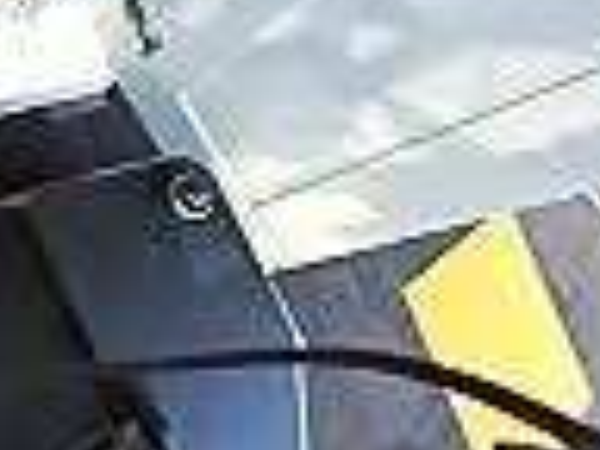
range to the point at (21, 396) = 471 mm
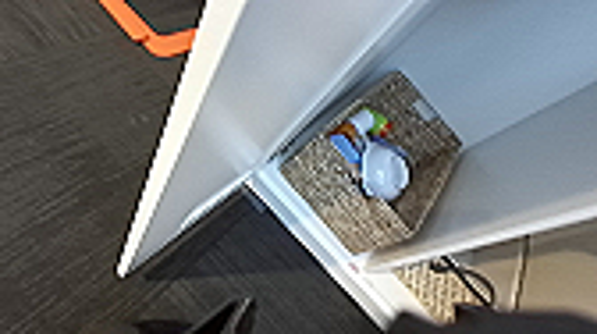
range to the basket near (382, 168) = 885 mm
